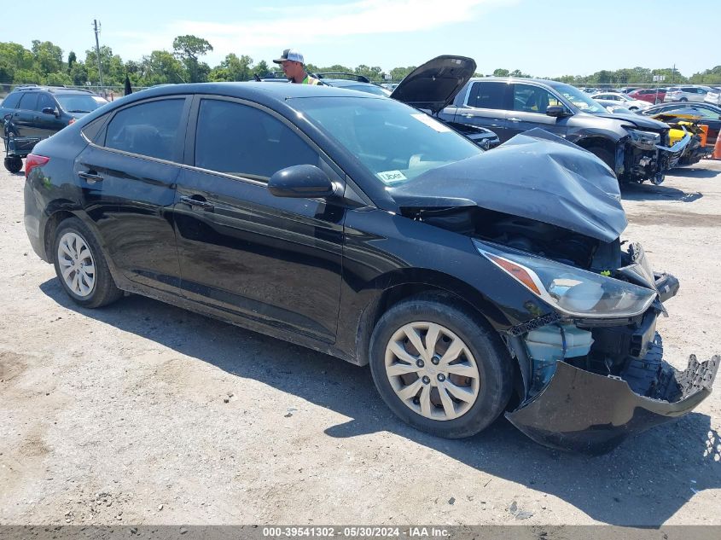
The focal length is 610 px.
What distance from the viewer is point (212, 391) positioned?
3713 mm

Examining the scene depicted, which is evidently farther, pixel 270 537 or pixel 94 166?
pixel 94 166

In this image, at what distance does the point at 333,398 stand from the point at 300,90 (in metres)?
2.03

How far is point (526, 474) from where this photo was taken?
2938mm

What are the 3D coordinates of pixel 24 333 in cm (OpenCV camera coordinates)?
(-249, 47, 451)

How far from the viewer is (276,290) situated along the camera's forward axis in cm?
365

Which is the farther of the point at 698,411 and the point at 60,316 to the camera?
the point at 60,316

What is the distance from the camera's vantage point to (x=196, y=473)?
2.96m

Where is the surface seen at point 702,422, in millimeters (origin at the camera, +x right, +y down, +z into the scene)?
(1871, 835, 3334)

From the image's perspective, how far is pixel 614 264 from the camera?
325 centimetres

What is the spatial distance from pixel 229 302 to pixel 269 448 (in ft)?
3.65

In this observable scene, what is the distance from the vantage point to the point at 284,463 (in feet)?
9.91

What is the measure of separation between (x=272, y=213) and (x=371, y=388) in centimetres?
123

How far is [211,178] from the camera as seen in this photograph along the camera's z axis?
3.87 m

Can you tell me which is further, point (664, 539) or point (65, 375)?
point (65, 375)

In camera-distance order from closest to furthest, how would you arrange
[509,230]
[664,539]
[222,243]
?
[664,539]
[509,230]
[222,243]

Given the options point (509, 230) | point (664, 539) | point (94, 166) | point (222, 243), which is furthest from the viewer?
point (94, 166)

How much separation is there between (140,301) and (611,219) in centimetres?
374

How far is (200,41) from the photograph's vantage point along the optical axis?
56.6 m

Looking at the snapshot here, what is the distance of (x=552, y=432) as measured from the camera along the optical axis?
2824 mm

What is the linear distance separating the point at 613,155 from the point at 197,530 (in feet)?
31.4

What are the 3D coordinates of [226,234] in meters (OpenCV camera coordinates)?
(-0.83, -0.22, 3.79)

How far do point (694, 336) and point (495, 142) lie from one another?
4.05 m
